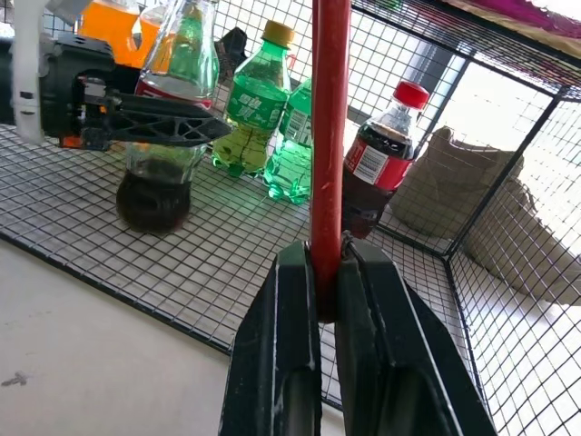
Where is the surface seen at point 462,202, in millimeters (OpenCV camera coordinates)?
(205, -19, 413)

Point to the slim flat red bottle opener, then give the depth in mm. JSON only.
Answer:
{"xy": [329, 136], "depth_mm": 79}

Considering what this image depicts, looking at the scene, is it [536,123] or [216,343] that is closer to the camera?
[216,343]

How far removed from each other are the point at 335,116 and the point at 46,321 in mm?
189

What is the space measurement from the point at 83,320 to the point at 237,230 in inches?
5.86

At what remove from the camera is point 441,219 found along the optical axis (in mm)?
425

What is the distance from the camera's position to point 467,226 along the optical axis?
1.348 ft

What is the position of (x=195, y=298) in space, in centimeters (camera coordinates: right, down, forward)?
(-5.9, 5.2, 23.3)

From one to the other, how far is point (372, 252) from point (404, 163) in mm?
263

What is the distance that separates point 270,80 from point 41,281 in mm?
258

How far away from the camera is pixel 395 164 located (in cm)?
32.5

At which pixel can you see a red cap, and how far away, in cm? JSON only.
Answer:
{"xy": [411, 94], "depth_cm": 30.9}

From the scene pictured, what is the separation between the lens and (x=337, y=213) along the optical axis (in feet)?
0.27

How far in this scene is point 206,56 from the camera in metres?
0.26

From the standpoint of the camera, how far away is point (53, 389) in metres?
0.16

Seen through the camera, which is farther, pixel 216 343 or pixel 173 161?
pixel 173 161

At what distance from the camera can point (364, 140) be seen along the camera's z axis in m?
0.33

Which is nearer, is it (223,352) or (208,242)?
(223,352)

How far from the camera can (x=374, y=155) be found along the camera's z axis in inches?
12.89
